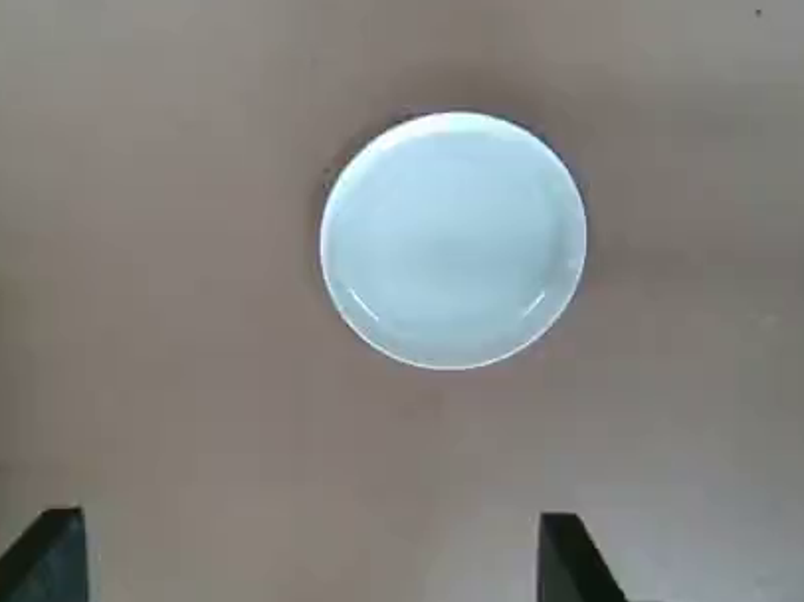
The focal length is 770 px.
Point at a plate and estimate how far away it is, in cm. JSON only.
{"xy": [454, 228], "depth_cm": 54.9}
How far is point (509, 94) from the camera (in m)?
0.527
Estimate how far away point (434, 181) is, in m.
0.537
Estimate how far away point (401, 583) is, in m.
0.650
